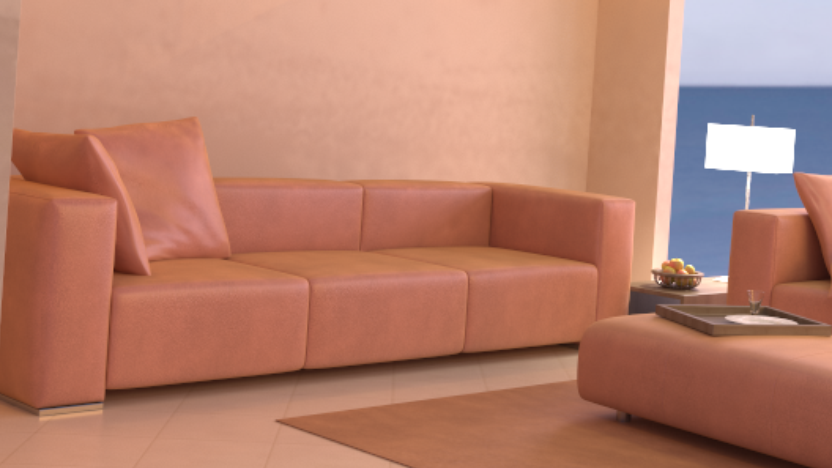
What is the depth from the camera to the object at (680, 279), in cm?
628.1
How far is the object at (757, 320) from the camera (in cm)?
463.2
